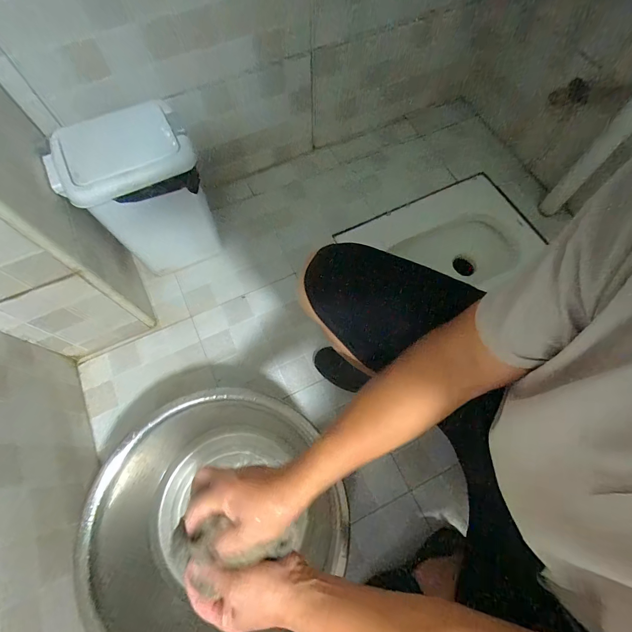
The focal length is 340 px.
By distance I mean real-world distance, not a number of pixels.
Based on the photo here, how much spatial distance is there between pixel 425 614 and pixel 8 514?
0.590 meters

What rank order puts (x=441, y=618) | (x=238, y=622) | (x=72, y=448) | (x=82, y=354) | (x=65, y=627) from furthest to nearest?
(x=82, y=354) → (x=72, y=448) → (x=65, y=627) → (x=238, y=622) → (x=441, y=618)

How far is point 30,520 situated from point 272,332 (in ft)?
1.878

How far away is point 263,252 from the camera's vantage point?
103.4cm

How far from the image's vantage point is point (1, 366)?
24.38 inches

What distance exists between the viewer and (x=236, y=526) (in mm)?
372

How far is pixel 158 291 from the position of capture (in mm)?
900

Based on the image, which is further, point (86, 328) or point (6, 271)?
point (86, 328)

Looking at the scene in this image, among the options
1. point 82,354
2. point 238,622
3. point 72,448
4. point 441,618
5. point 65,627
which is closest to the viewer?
point 441,618

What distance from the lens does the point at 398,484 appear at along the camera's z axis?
2.456ft

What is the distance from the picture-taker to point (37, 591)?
0.496 metres

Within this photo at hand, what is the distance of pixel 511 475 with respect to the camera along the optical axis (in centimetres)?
33.0

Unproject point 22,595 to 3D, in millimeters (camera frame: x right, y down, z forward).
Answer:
(-409, 390, 471)

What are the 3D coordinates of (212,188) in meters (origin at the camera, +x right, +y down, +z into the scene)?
(-0.287, -0.356, 0.938)

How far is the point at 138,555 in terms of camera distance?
0.616m

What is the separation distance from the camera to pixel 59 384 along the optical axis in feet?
2.481

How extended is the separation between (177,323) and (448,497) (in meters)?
0.769

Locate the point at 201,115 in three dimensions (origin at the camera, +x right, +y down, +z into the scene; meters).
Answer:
(-0.307, -0.536, 0.902)

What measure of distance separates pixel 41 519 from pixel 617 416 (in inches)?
30.46

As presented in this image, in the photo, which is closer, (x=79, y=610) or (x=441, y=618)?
(x=441, y=618)

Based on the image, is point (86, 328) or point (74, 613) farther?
point (86, 328)

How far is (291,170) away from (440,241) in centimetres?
52.8

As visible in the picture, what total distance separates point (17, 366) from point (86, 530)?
13.21 inches
